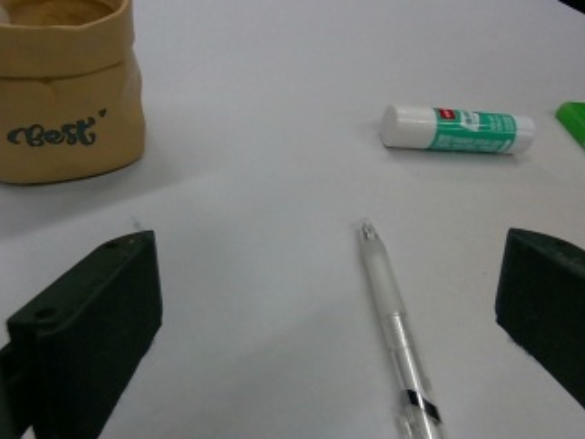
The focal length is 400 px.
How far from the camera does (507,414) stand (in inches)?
6.14

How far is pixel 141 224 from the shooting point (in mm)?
187

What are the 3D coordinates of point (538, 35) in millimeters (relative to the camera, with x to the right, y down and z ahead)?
(267, -200, 424)

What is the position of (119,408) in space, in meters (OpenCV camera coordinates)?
(-0.059, 0.065, 0.137)

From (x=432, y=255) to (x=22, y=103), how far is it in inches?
7.63

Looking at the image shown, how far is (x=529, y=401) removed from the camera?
0.527 ft

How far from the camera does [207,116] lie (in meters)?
0.245

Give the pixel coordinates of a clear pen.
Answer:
(395, 330)

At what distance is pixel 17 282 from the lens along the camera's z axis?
0.522ft

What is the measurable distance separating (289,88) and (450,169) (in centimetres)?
12.2

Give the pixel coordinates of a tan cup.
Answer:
(42, 86)

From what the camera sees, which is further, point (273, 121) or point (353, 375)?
point (273, 121)

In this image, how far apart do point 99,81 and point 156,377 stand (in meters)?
0.120

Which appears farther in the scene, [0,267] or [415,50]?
[415,50]

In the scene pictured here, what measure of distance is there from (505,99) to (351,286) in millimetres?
237

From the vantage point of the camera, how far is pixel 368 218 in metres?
0.212

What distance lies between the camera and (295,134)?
24.7 centimetres

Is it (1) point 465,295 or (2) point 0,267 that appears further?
(1) point 465,295

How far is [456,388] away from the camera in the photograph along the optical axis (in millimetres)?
159
